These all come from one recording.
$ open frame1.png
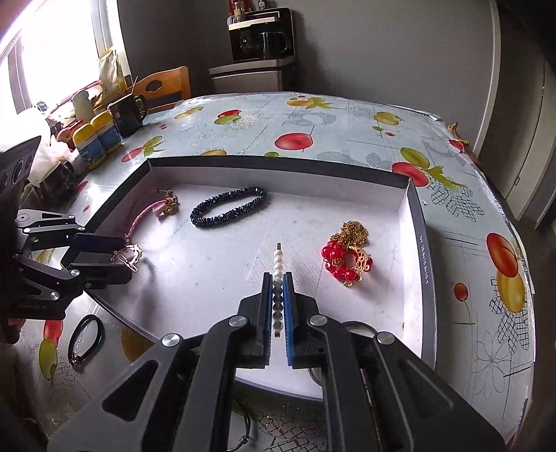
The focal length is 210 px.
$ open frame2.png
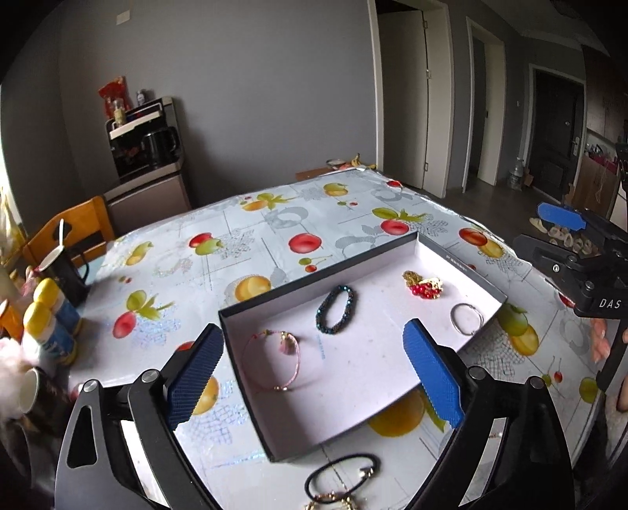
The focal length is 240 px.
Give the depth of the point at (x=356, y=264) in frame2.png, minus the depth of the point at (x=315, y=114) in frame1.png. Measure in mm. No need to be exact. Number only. -55
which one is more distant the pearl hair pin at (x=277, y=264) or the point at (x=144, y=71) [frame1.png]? point at (x=144, y=71)
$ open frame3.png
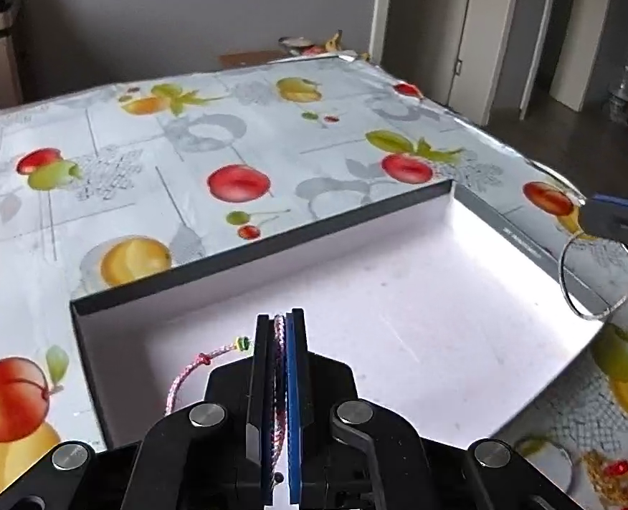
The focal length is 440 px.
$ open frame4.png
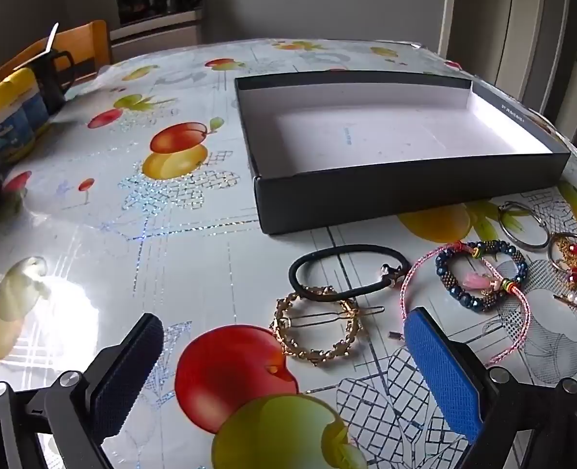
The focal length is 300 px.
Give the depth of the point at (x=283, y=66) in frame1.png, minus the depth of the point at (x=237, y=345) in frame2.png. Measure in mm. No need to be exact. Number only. 594
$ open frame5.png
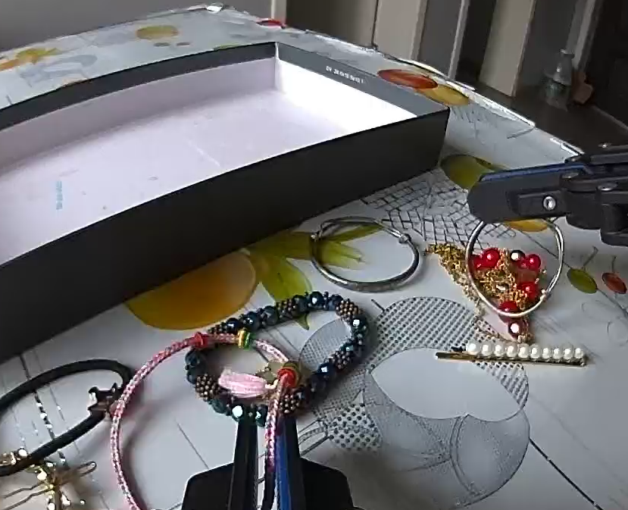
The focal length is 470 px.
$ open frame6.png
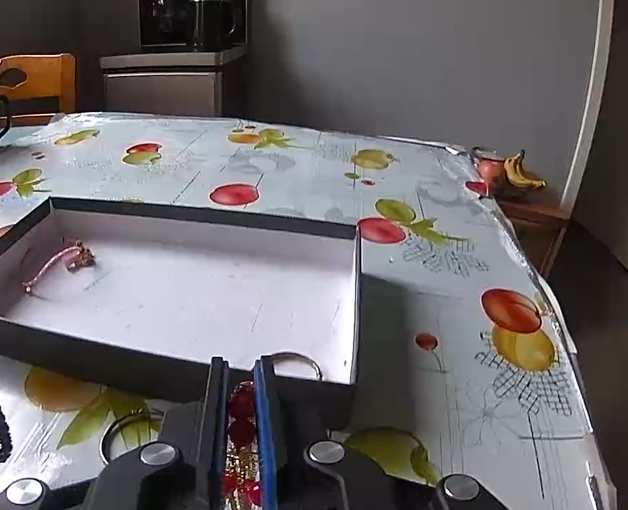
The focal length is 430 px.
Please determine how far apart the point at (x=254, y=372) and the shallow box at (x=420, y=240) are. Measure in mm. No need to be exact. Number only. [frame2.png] 281
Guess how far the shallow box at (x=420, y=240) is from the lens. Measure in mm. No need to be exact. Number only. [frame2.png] 332
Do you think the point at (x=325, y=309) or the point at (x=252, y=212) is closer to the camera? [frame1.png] point at (x=325, y=309)
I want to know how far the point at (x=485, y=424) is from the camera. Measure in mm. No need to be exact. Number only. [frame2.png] 43
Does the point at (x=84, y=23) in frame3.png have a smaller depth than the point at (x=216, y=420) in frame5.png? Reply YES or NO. NO
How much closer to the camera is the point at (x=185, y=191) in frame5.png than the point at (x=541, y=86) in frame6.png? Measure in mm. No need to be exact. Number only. 1138
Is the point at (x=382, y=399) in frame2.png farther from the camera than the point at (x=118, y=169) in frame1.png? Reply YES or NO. NO
